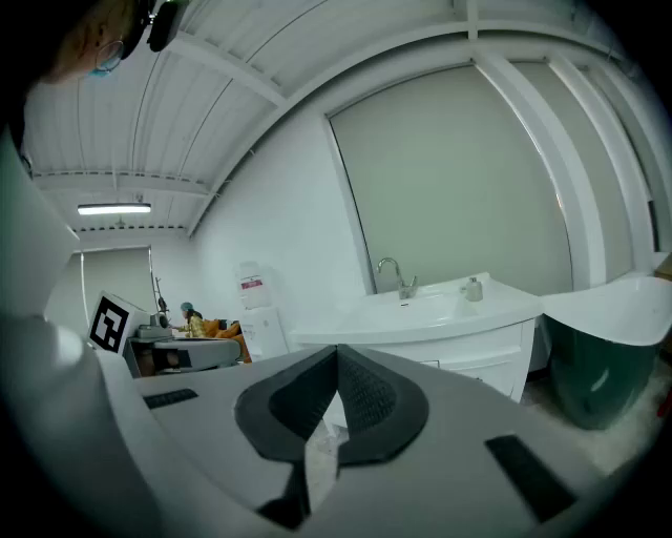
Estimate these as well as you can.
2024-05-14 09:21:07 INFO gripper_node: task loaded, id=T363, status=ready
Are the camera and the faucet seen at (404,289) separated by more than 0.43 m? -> yes
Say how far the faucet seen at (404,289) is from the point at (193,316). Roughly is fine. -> 2.6 m
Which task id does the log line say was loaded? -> T363
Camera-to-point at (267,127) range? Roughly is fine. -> 1.3 m
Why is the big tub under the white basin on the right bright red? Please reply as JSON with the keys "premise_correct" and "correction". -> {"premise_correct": false, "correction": "The tub under the white basin on the right is dark green, not bright red."}
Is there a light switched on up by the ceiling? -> Yes, a long white light is glowing near the ceiling on the left.
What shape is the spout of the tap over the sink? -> A curved, upside-down U
